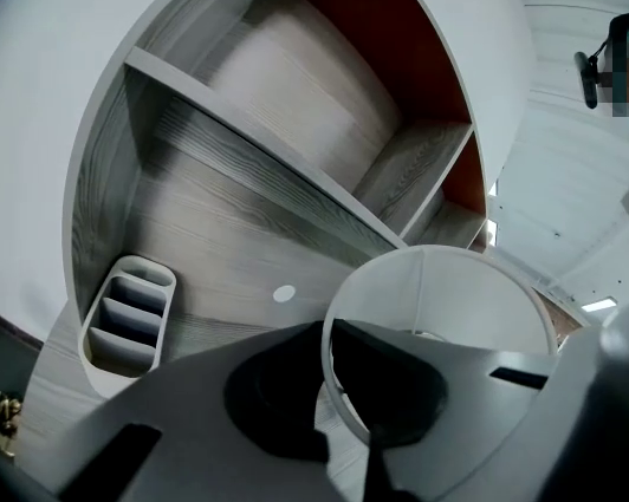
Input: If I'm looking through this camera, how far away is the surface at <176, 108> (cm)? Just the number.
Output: 14
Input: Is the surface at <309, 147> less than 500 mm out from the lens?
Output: Yes.
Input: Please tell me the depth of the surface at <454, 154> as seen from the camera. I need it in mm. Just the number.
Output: 180
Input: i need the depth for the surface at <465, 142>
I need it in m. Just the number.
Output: 0.18
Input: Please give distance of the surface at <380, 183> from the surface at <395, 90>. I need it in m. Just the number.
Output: 0.17
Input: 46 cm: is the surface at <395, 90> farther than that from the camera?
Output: No.
